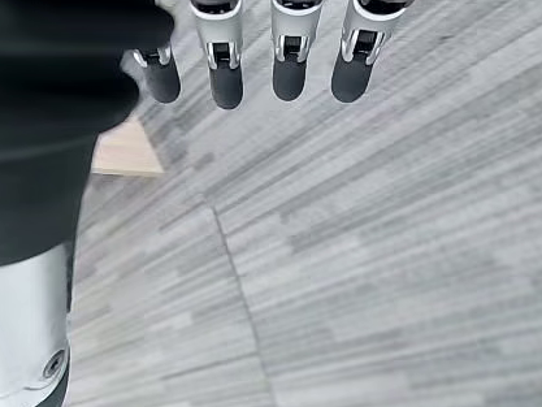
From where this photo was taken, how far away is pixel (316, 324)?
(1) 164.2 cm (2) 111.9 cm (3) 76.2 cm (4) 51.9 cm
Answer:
(3) 76.2 cm
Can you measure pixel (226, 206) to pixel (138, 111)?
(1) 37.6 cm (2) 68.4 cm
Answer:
(1) 37.6 cm
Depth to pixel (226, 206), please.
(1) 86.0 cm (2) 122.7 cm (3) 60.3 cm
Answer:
(1) 86.0 cm
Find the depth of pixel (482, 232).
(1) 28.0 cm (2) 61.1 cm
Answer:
(2) 61.1 cm
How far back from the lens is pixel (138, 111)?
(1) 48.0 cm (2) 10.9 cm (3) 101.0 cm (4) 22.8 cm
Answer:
(3) 101.0 cm
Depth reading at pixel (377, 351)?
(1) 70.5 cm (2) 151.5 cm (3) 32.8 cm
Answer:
(1) 70.5 cm
